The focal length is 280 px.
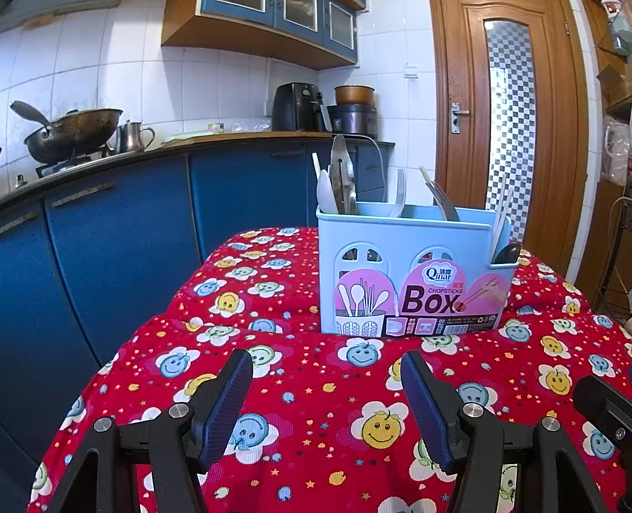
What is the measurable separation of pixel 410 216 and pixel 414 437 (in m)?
0.198

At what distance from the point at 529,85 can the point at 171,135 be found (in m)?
1.759

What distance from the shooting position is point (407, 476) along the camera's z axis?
117mm

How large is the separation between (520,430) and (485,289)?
0.622ft

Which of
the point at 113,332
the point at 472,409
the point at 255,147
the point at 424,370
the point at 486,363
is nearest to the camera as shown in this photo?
the point at 472,409

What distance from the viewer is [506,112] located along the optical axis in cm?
109.5

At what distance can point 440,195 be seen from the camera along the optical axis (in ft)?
0.835

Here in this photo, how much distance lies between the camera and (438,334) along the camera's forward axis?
0.796ft

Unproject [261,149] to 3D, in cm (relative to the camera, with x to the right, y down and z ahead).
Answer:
(-17.2, -33.6, 82.6)

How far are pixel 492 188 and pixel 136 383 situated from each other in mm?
1638

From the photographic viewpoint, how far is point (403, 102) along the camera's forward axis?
1420 mm

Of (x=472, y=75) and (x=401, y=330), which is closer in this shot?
(x=401, y=330)

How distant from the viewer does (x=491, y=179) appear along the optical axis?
1.278 meters

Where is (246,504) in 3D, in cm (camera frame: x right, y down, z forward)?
(-4.0, 13.1, 10.5)

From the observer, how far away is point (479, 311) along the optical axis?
23.3 centimetres

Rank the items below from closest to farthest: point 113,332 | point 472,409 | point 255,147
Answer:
point 472,409
point 113,332
point 255,147

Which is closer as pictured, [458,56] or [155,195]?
[155,195]

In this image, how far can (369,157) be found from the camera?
4.549ft

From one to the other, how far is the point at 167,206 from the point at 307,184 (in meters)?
0.562

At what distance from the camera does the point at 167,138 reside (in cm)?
101.6

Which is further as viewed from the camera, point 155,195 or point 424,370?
point 155,195

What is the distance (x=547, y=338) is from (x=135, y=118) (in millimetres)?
1337

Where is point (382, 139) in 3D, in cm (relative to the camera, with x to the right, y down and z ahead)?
(39.1, -71.5, 157.8)
